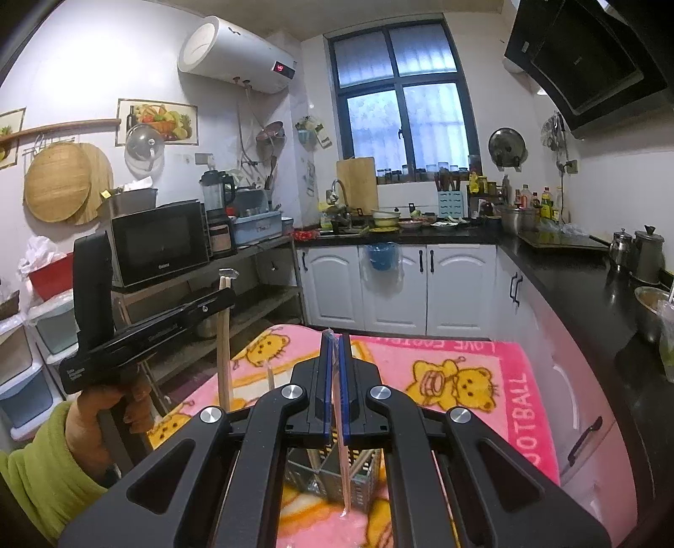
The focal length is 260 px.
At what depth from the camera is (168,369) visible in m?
0.871

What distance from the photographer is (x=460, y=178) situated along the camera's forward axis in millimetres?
1653

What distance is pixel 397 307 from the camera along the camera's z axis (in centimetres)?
156.3

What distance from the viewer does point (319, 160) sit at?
2.031 meters

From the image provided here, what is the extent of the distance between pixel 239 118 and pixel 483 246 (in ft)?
6.048

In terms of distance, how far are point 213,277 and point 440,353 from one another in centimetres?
138.1

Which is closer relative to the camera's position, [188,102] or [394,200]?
[188,102]

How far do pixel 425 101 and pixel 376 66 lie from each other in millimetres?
572

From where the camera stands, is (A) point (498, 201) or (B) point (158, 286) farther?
(A) point (498, 201)

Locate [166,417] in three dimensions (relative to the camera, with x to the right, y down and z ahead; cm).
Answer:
(-40.0, 33.5, 44.9)

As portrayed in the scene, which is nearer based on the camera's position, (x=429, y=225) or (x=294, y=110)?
(x=429, y=225)

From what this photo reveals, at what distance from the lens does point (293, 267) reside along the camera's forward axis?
174.3 centimetres

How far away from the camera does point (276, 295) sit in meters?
1.641

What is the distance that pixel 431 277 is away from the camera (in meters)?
1.408

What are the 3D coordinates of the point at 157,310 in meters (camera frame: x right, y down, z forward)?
(-0.935, 0.180, 1.125)

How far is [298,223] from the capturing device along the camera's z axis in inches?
76.68

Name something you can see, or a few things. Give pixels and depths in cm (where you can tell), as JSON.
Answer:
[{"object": "pink blanket", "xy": [463, 379], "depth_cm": 50.7}, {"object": "clear wrapper", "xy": [341, 468]}, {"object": "black mesh basket", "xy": [362, 484]}]

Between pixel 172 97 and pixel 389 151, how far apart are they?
167.9 cm
